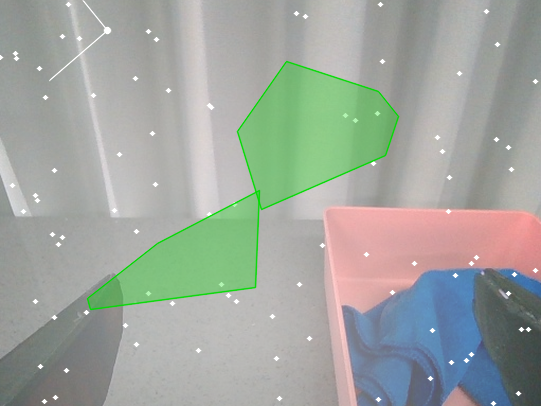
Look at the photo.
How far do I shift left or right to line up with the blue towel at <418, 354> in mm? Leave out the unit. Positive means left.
-130
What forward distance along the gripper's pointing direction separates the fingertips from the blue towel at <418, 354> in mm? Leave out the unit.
161
